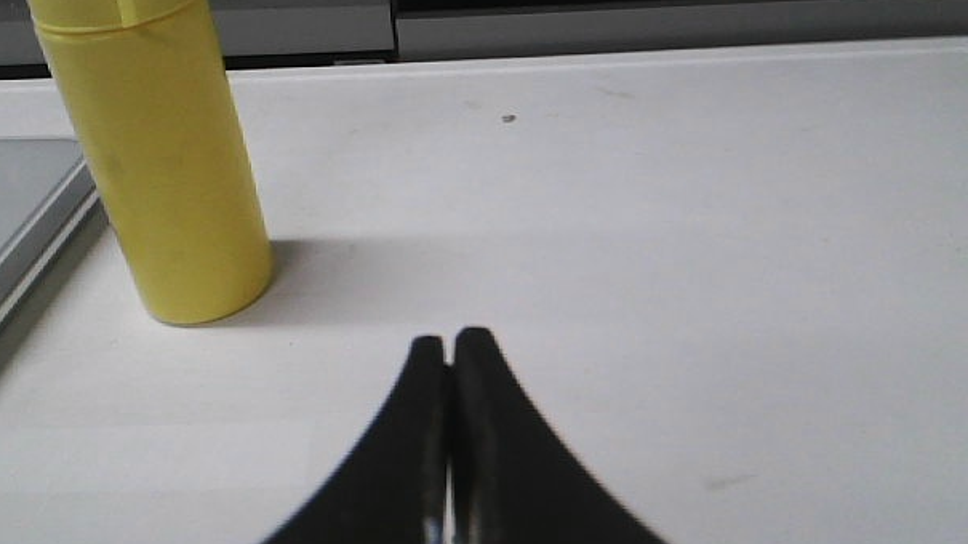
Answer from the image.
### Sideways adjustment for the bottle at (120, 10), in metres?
I'd say 0.119 m to the left.

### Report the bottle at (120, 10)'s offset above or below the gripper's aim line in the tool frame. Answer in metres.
Move 0.028 m up.

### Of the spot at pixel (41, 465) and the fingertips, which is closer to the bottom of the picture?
The spot at pixel (41, 465) is closer to the bottom edge than the fingertips.

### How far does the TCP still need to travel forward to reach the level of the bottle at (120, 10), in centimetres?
Approximately 17.9 cm.

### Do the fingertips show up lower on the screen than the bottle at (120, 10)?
Yes.

